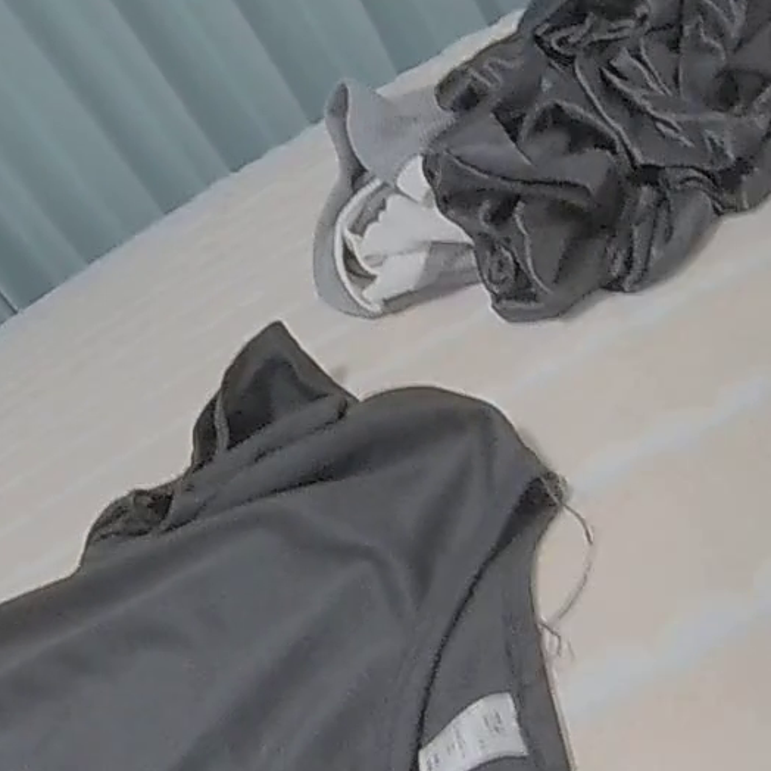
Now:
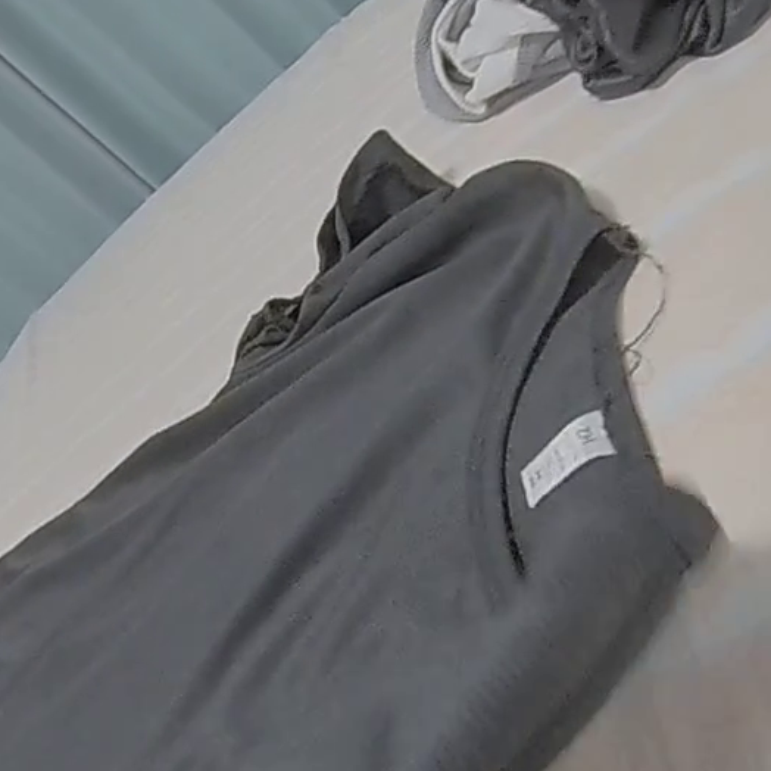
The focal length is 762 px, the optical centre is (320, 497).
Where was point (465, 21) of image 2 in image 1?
[373, 215]
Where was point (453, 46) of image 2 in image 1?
[357, 238]
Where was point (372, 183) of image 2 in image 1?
[260, 375]
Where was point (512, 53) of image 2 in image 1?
[420, 258]
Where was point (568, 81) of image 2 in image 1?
[473, 295]
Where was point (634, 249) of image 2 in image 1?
[559, 503]
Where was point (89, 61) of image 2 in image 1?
out of view
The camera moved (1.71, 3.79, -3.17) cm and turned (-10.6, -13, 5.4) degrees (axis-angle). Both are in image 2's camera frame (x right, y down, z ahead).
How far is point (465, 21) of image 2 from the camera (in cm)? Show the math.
Match in image 1: (373, 215)
Lens distortion: too large to triangulate
Estimated depth ≈ 41.2 cm
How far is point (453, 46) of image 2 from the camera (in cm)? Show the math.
Match in image 1: (357, 238)
Lens distortion: too large to triangulate
Estimated depth ≈ 41.4 cm
